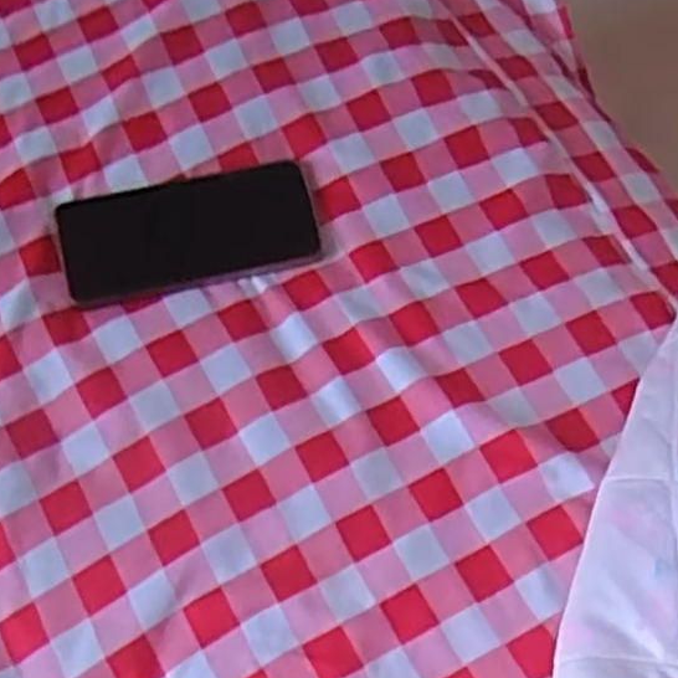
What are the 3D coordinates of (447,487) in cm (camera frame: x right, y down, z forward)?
(6.3, 8.7, 54.1)

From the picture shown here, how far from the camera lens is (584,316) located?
23.67 inches

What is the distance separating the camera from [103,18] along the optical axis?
0.697 m

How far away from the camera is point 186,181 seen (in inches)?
24.83

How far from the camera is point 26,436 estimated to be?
0.553 m

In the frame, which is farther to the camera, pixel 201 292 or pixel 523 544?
pixel 201 292

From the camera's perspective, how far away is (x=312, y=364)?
57.5 centimetres

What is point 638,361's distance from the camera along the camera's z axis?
585mm

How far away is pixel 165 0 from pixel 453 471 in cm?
39.7

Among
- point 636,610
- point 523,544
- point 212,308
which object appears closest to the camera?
point 636,610

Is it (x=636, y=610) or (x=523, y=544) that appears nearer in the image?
(x=636, y=610)

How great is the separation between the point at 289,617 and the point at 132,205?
0.288 m

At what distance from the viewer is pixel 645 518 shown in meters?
0.498

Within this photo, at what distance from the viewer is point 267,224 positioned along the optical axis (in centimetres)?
61.5

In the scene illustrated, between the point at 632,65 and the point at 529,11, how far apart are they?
104.4cm

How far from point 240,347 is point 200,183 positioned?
12.3cm

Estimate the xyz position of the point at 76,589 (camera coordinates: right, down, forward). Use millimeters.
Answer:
(-148, 141, 513)

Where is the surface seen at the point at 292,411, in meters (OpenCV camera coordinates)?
(-0.028, 0.044, 0.560)

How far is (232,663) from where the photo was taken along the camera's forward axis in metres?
0.494

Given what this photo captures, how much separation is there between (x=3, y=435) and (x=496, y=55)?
0.438m

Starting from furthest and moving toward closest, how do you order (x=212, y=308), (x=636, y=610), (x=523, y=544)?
(x=212, y=308)
(x=523, y=544)
(x=636, y=610)

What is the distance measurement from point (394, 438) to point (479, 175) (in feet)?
0.650

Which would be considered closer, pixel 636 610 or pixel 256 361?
pixel 636 610
